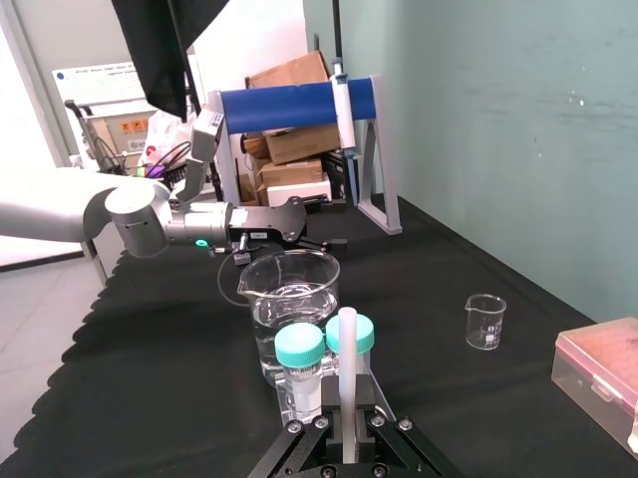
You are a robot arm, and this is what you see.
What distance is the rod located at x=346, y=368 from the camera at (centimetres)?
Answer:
It's 15.5cm away.
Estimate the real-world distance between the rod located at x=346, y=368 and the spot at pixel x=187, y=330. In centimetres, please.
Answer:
39.8cm or so.
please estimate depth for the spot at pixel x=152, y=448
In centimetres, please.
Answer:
About 34.3cm from the camera.
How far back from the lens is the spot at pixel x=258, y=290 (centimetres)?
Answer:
39.8cm or so.
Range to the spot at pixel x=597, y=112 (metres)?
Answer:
The spot at pixel x=597, y=112 sits about 0.695m away.
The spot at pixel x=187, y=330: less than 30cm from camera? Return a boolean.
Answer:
false
